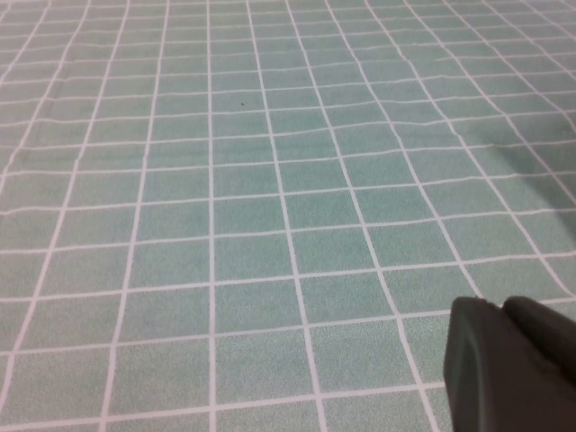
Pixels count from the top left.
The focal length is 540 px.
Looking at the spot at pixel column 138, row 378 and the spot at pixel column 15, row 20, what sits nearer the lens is the spot at pixel column 138, row 378.
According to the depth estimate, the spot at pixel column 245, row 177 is 406 mm from the camera.
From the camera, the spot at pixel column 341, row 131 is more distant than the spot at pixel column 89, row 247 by 94 mm.
